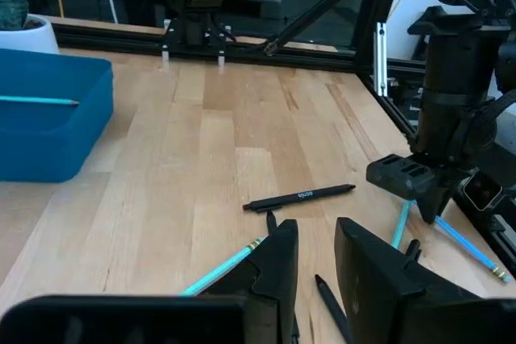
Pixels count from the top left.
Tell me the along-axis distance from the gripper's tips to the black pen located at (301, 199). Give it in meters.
0.244 meters forward.
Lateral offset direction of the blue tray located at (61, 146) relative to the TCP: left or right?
Looks like left.
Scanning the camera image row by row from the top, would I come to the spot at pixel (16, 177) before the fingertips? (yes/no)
Yes.
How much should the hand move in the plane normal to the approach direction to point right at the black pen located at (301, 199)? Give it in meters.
The gripper should go 0.009 meters right and 0.093 meters down.
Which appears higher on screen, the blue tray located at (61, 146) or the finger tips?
The blue tray located at (61, 146) is higher in the picture.
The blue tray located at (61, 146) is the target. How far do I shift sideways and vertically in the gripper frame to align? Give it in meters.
To center the blue tray located at (61, 146) on the tool axis, the gripper moves 0.228 meters left and 0.021 meters down.
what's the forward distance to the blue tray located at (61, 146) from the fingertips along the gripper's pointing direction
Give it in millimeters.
208 millimeters along the approach axis.
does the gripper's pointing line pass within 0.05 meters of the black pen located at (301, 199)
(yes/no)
No.
